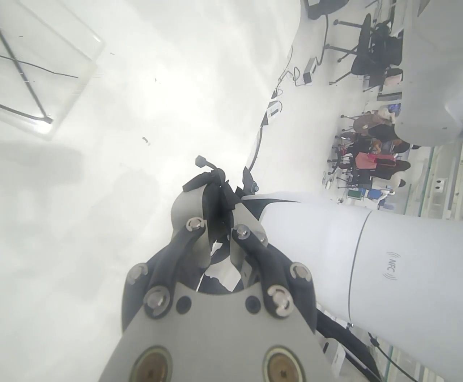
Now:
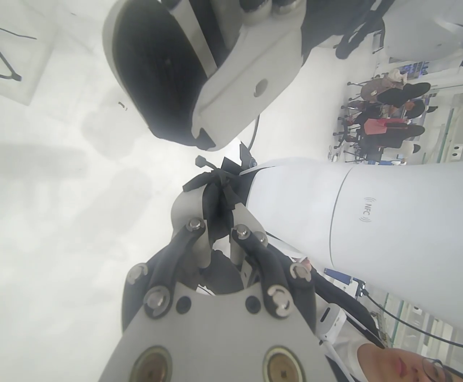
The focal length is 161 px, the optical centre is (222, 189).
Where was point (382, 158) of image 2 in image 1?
[373, 187]
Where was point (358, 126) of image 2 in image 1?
[350, 155]
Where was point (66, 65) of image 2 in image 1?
[96, 100]
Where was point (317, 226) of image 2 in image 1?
[335, 275]
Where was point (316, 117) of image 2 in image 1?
[312, 145]
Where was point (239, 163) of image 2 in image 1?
[242, 187]
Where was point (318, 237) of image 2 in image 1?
[335, 287]
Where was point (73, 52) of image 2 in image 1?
[106, 88]
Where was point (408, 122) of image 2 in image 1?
[395, 156]
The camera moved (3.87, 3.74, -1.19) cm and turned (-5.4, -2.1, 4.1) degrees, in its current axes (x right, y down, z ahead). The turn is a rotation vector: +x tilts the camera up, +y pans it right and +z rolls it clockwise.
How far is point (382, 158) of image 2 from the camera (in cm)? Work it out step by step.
In image 1: (373, 187)
Lens distortion: small
With the camera's turn undone = (373, 187) rotated by (5.4, 2.1, -4.1) degrees = (385, 160)
Shift in x = 385 - 382 = 3 px, too small to triangulate
Depth by eye ~ 351.3 cm
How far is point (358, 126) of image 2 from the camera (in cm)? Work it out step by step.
In image 1: (350, 155)
Lens distortion: small
With the camera's turn undone = (350, 155) rotated by (5.4, 2.1, -4.1) degrees = (360, 128)
Shift in x = 360 - 358 = 2 px, too small to triangulate
Depth by eye ~ 321.0 cm
